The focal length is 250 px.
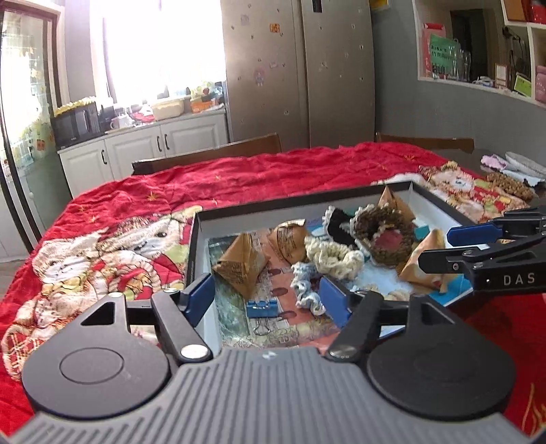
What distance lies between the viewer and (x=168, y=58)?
1.710 meters

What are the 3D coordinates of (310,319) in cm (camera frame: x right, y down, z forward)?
(3.3, 8.4, 19.6)

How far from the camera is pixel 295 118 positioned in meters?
1.371

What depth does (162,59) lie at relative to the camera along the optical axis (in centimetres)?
170.2

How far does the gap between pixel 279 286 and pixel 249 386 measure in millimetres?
188

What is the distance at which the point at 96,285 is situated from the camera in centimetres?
24.6

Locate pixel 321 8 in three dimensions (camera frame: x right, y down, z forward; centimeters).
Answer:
(29.8, -120.4, 107.4)

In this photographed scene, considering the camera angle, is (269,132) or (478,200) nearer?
(478,200)

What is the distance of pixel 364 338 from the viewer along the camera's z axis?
0.211ft

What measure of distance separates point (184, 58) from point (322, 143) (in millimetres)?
1383

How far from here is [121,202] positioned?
0.424 meters

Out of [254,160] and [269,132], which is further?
[269,132]

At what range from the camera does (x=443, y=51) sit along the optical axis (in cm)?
83.9

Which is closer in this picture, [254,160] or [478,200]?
[478,200]

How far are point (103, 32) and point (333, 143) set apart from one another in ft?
7.233

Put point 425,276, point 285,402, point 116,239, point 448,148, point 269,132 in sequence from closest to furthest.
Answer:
point 285,402, point 425,276, point 116,239, point 448,148, point 269,132

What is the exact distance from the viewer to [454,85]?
0.846 m

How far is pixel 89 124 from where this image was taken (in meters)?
1.412

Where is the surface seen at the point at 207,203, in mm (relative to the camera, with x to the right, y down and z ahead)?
(-104, -23, 414)

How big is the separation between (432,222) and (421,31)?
1.311 m

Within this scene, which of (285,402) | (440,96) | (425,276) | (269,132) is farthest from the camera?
(269,132)

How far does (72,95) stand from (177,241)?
2.300 m

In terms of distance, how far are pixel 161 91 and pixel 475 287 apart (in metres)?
2.272
